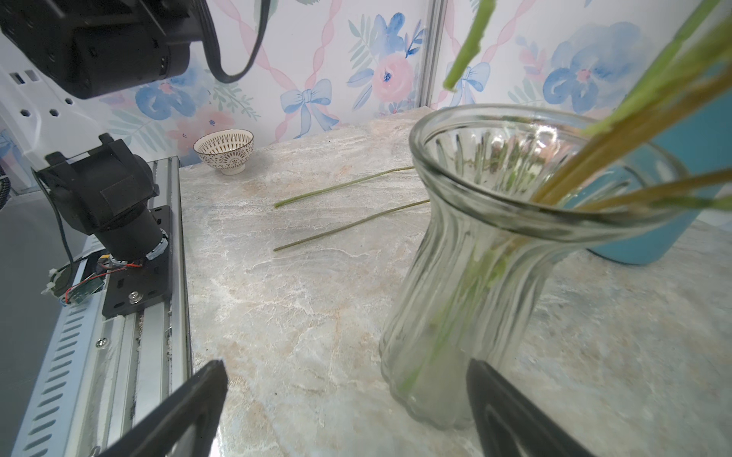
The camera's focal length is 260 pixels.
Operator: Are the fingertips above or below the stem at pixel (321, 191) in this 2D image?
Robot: below
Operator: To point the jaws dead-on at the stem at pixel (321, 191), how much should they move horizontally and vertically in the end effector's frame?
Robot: 4.2 centimetres left, 7.0 centimetres down
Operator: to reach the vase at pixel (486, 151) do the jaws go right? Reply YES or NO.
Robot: YES
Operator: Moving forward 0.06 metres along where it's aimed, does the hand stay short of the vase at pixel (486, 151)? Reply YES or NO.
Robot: YES
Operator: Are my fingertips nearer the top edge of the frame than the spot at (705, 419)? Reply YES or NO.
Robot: YES
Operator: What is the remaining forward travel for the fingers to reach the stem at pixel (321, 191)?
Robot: 39.3 centimetres
